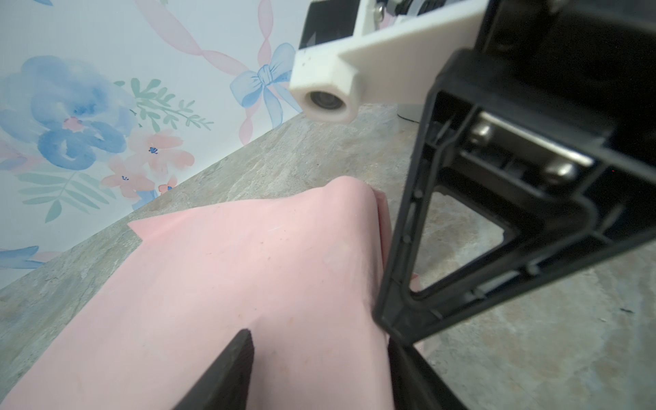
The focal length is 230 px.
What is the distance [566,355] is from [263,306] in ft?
0.538

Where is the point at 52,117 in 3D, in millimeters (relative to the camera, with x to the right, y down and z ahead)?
(-397, -127, 337)

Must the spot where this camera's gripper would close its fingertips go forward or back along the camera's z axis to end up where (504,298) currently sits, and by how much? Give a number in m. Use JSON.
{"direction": "back", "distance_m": 0.030}

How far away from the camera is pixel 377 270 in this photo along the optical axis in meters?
0.105

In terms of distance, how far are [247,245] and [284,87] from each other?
416 millimetres

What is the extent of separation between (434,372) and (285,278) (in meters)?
0.070

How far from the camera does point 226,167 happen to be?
0.406m

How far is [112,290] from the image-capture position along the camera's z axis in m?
0.150

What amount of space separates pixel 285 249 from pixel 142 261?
112 millimetres

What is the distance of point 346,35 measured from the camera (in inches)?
3.78

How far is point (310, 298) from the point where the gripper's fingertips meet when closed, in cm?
1.7

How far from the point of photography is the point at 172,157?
429 mm

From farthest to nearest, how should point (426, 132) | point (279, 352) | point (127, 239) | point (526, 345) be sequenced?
point (127, 239), point (526, 345), point (279, 352), point (426, 132)

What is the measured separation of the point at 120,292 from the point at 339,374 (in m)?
0.149

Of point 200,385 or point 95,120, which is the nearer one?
point 200,385

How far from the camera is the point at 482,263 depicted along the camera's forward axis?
0.072m

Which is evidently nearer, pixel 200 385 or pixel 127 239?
pixel 200 385

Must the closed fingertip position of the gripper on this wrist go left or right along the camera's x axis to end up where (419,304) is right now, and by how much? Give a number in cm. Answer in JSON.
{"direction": "right", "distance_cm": 3.3}

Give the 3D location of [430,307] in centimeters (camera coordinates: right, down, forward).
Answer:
(3.5, 3.0, 7.5)

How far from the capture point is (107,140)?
37.6 cm

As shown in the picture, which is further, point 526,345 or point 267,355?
point 526,345

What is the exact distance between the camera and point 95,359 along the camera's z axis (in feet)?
0.382

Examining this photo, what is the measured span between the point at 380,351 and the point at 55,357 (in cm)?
17.3

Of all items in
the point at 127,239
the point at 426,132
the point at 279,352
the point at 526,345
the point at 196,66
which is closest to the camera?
the point at 426,132

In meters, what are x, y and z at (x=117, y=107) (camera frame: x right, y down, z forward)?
(-0.326, -0.153, 0.365)

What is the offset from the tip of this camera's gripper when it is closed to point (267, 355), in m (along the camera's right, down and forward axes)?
(-0.022, 0.005, 0.000)

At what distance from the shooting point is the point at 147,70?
363mm
